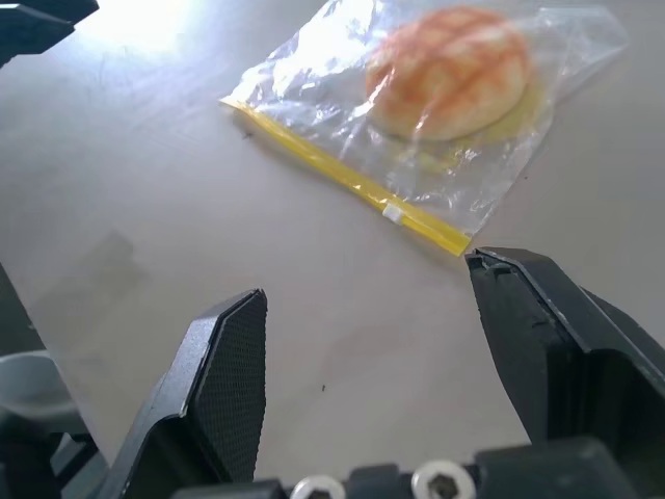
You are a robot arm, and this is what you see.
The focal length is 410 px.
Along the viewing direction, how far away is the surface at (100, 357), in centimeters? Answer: 20.8 centimeters
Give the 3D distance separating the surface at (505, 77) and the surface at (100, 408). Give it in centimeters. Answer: 25.7 centimeters
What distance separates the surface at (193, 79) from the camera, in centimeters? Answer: 33.4 centimeters
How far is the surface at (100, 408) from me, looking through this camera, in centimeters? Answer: 19.3 centimeters
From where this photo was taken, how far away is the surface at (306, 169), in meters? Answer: 0.241 meters
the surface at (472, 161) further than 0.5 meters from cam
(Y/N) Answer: N
